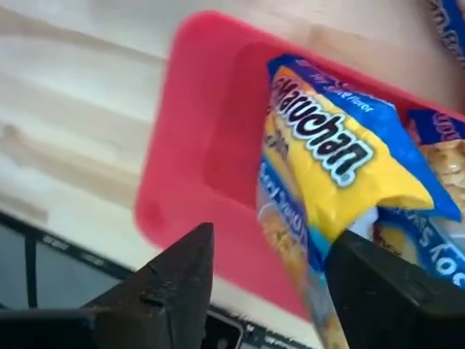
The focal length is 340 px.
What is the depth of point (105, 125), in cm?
25.2
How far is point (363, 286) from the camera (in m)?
0.077
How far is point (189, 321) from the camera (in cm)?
7.4
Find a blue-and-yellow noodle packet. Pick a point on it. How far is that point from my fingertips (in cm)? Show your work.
Where the fingertips would meet: at (276, 241), depth: about 10.9 cm
Blue-and-yellow noodle packet: at (345, 166), depth: about 10.3 cm
Forward = object depth - fingertip depth = 10.3 - 10.9 = -0.6 cm
Right of the fingertips: about 2.1 cm
Down from the fingertips: about -2.4 cm
Distance = sqrt(forward^2 + right^2 + down^2) = sqrt((-0.6)^2 + 2.1^2 + (-2.4)^2) = 3.2 cm
